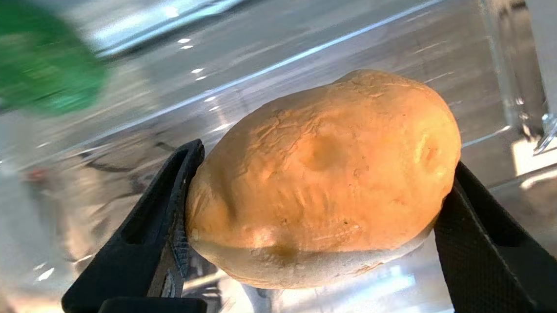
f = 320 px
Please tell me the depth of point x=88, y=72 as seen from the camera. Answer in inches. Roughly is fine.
9 in
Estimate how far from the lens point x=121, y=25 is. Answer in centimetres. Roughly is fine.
29 cm
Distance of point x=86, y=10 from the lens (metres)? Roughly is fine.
0.27 m
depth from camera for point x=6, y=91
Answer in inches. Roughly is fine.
8 in
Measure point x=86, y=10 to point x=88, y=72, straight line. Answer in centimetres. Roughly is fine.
7 cm
